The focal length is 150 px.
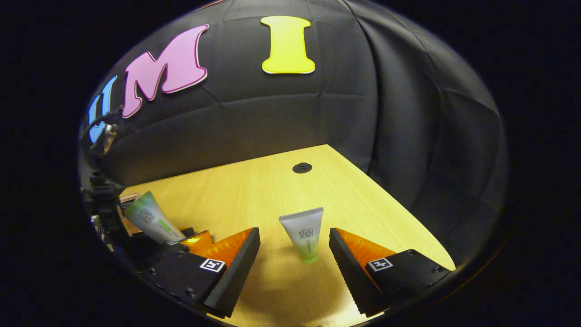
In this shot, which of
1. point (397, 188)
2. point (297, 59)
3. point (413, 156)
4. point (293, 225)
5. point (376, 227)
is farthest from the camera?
point (397, 188)

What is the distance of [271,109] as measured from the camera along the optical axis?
394 millimetres

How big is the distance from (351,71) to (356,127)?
250mm

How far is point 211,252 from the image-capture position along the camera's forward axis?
0.084 meters

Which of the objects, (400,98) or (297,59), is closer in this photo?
(297,59)

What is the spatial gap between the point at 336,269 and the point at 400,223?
0.468ft

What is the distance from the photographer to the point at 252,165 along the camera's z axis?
0.444 m

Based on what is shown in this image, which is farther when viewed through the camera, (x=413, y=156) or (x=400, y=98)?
(x=413, y=156)

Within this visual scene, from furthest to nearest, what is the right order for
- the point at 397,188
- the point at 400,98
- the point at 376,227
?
the point at 397,188
the point at 400,98
the point at 376,227

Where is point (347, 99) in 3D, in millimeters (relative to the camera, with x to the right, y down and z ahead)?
(203, -274, 437)

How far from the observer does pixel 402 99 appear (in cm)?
37.3

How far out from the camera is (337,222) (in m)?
0.221

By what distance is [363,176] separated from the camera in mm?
325

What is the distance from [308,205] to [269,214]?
0.256 feet

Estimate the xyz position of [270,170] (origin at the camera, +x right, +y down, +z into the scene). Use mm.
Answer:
(-58, 8, 411)

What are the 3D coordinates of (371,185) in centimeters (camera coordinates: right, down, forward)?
(18.2, 4.5, 29.2)

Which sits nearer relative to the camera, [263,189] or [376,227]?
[376,227]

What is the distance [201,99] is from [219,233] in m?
0.382

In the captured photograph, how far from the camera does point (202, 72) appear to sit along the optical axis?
10.17 inches

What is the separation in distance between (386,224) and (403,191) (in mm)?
452

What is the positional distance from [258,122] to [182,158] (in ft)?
0.981

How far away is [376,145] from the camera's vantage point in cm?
57.1

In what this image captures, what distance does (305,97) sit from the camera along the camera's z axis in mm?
399
